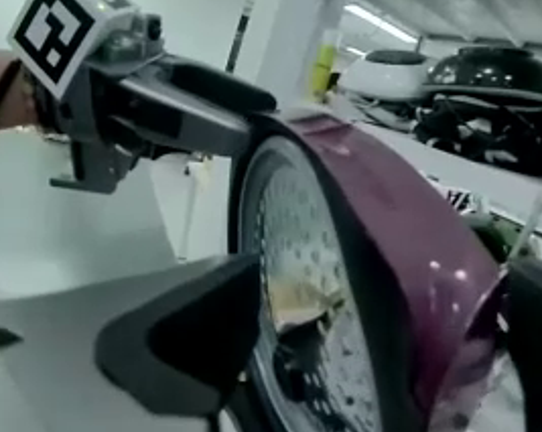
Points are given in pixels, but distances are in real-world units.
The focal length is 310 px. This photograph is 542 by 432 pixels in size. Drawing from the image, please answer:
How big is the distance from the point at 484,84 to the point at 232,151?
475 mm

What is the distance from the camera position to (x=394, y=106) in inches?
25.82

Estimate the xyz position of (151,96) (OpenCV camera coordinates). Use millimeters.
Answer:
(-77, -68, 187)

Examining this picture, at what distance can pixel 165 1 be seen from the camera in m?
3.588

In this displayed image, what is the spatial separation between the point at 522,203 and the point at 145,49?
51.0 cm

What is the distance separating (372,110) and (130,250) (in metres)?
1.888

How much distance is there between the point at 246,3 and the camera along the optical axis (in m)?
3.897

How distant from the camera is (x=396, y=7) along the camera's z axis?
2.551 feet

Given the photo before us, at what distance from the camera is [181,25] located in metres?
3.830

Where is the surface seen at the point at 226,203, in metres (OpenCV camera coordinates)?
(-0.149, -0.039, 1.098)

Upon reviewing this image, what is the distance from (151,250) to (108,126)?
206.0 cm

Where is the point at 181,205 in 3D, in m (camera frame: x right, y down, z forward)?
(-0.783, -0.070, 2.887)

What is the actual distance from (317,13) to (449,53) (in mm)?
587

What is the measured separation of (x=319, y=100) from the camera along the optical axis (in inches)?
34.56

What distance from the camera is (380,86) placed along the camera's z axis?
2.118 feet

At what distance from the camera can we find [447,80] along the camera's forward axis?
1.469 feet

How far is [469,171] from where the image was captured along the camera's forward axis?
44.3cm

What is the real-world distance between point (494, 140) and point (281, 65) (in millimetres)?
695
